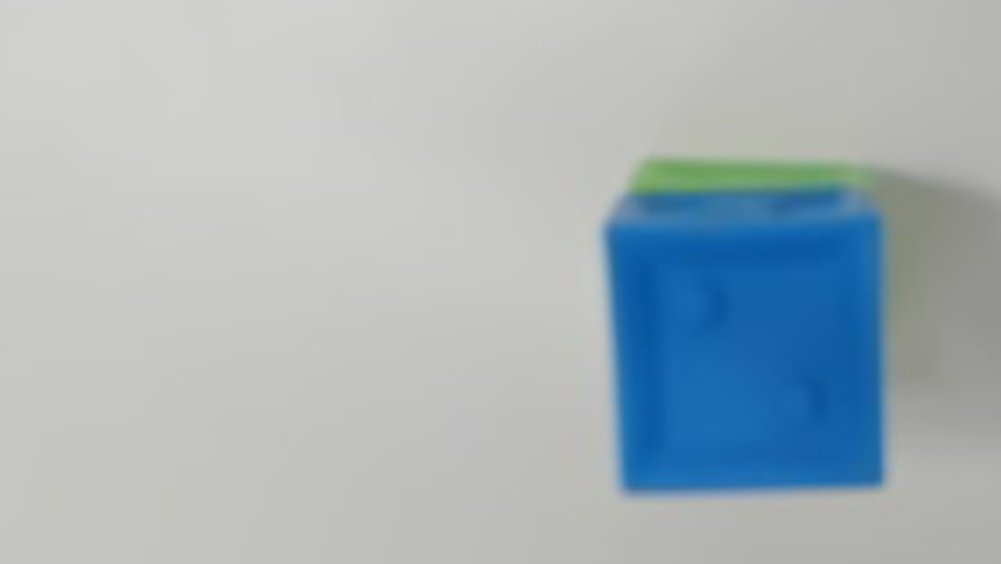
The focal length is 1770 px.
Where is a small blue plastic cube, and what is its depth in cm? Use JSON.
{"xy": [747, 296], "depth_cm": 34.7}
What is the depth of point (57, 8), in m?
0.431
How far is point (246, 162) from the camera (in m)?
0.441
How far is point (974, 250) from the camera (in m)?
0.445
